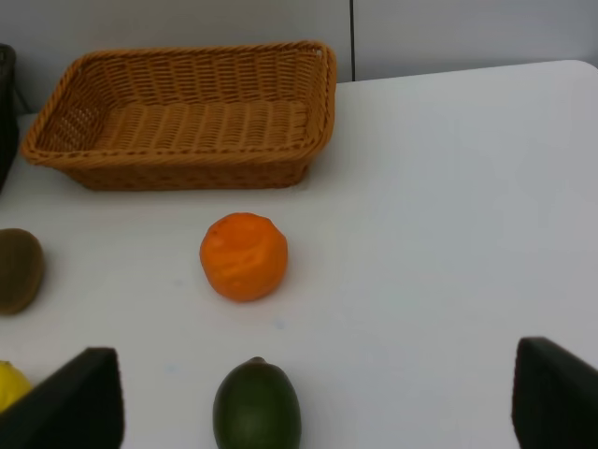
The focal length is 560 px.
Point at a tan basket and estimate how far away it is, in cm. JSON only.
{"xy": [177, 173], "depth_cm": 53.4}
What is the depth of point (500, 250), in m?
0.476
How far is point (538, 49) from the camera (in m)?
0.671
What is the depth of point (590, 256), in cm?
46.3
